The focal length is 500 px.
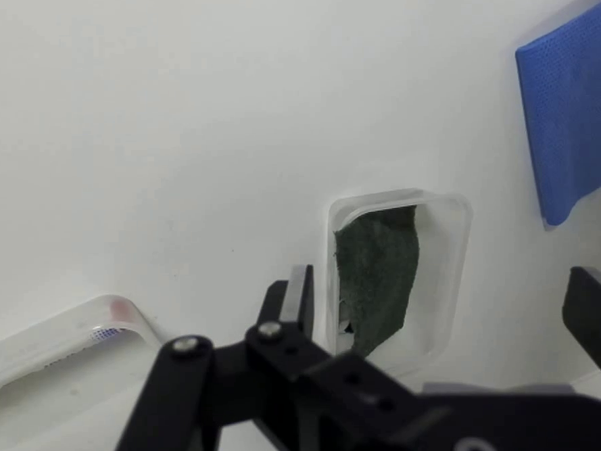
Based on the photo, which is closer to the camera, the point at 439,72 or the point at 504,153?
the point at 439,72

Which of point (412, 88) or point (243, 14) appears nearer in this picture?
point (243, 14)

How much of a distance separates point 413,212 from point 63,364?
0.270 metres

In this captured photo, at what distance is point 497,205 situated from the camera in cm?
43.1

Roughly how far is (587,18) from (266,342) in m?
0.392

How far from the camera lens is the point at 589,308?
0.466 ft

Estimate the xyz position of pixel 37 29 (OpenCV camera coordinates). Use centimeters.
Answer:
(-13.4, -10.1, 27.2)

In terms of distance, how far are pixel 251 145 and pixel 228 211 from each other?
4.9 centimetres

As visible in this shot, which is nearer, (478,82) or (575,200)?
(478,82)

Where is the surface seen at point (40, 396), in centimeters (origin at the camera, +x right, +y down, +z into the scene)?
(-17.7, 11.8, 36.2)

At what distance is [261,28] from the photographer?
1.000 feet

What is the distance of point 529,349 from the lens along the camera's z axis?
1.789ft

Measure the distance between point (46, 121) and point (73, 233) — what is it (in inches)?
2.76

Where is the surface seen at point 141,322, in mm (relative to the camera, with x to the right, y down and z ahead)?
(-105, 65, 343)

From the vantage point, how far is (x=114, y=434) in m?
0.394

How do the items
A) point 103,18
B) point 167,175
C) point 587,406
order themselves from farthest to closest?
1. point 167,175
2. point 103,18
3. point 587,406

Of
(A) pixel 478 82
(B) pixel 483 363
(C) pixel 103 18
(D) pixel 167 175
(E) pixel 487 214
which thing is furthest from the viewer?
(B) pixel 483 363

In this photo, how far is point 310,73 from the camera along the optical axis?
32.5cm

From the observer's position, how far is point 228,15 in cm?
29.6

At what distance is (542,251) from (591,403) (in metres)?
0.432

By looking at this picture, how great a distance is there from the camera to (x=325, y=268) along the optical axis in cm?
39.8

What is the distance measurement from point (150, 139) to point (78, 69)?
52 millimetres

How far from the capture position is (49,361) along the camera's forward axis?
1.091 feet
